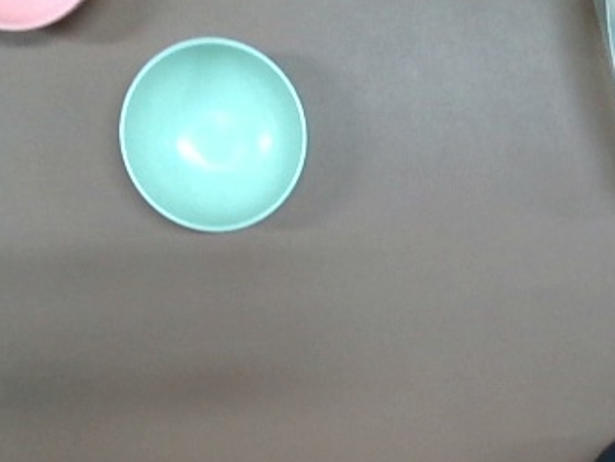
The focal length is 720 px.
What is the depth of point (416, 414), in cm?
63.4
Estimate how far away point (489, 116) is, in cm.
57.0
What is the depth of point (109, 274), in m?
0.601
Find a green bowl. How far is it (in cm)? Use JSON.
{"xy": [211, 122], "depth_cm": 56.0}
